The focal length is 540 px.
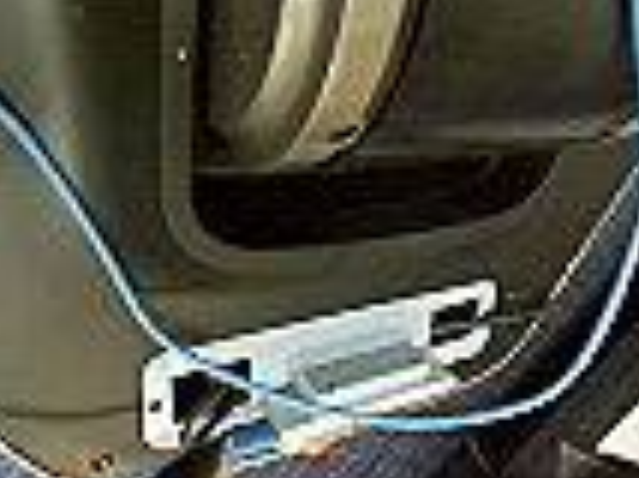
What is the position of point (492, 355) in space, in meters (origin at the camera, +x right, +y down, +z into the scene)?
(0.117, 0.079, 0.365)

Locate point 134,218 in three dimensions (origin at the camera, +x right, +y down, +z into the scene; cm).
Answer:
(-7.0, -0.8, 19.8)

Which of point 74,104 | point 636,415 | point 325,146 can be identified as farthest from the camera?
point 636,415

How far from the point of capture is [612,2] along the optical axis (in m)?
0.158

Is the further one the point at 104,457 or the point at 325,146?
the point at 104,457

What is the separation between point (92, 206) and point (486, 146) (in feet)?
0.469

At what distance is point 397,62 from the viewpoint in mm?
134

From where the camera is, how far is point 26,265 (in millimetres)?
190

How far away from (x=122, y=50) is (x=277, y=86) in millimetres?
65

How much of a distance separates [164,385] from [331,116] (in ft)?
0.515

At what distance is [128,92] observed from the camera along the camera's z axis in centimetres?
17.5

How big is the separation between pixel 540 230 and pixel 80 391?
0.276 meters

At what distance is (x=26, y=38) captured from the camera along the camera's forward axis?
0.167 meters

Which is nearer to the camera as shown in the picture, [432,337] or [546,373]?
[432,337]

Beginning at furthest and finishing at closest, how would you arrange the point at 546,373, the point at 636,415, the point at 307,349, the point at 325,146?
the point at 546,373
the point at 636,415
the point at 307,349
the point at 325,146

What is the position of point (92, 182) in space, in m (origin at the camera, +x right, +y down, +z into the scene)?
(-0.082, -0.020, 0.188)

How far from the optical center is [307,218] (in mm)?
247

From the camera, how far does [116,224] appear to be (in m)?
0.197

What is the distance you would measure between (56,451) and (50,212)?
108 millimetres

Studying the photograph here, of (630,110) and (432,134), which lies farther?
(630,110)

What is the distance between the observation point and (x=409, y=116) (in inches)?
5.97

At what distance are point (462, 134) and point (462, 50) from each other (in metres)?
0.037

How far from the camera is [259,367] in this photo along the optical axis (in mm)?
263
